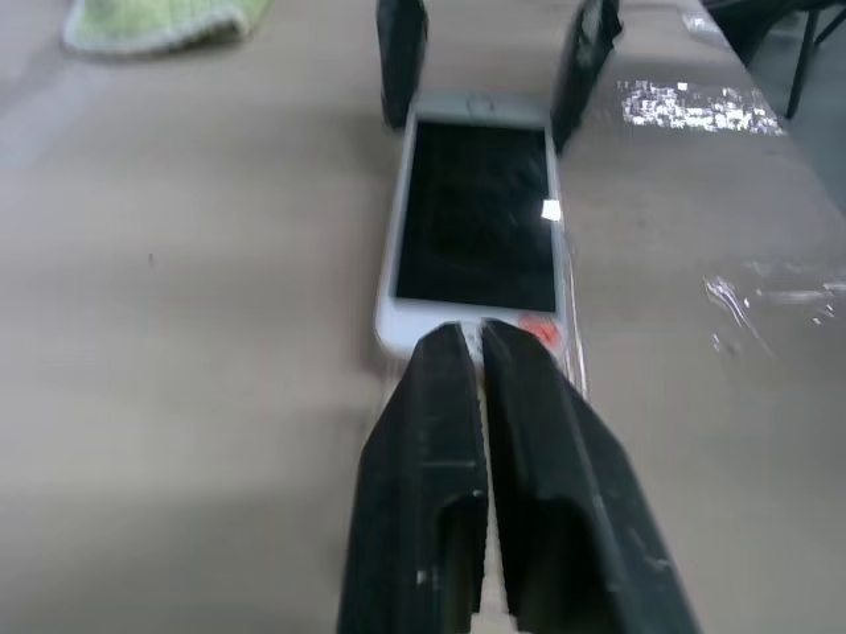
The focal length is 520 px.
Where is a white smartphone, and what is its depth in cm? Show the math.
Location: (473, 250)
Opposite edges: (389, 225), (561, 225)
Size in pixels = 561 − 389 = 172 px
Physical size ≈ 5.8 cm
Depth = focal length × physical size ÷ size in pixels = 520 × 5.8 ÷ 172 = 17.5 cm
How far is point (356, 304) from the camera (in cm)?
17.4
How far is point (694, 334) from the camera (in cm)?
17.2
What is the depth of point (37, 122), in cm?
23.7
